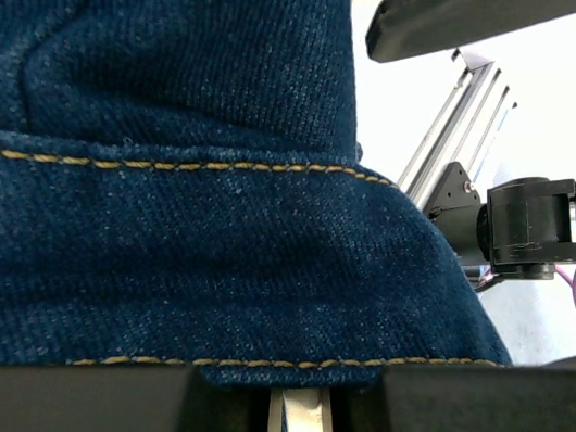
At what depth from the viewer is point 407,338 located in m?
0.071

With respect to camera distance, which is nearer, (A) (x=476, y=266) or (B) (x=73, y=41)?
(B) (x=73, y=41)

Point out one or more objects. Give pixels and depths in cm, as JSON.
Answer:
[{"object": "black arm mount", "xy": [531, 228], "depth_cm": 34.3}, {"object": "denim skirt", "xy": [158, 219], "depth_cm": 7.3}]

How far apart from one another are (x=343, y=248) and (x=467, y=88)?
0.585 metres

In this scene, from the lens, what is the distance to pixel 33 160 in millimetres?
71

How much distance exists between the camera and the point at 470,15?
0.071m

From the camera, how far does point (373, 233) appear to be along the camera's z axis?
0.081 metres

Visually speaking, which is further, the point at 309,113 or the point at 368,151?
the point at 368,151

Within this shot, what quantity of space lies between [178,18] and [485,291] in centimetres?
53.8

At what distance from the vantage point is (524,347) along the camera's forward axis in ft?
1.860

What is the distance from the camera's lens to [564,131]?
623mm

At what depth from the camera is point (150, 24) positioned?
0.073 meters

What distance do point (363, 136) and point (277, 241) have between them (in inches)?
14.31

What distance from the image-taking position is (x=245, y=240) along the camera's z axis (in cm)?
7.5

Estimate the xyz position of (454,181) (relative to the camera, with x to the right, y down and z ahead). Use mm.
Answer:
(193, -40, 482)

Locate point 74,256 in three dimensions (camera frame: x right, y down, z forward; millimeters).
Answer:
(-36, 7, 73)

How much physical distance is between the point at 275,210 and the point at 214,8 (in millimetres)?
36
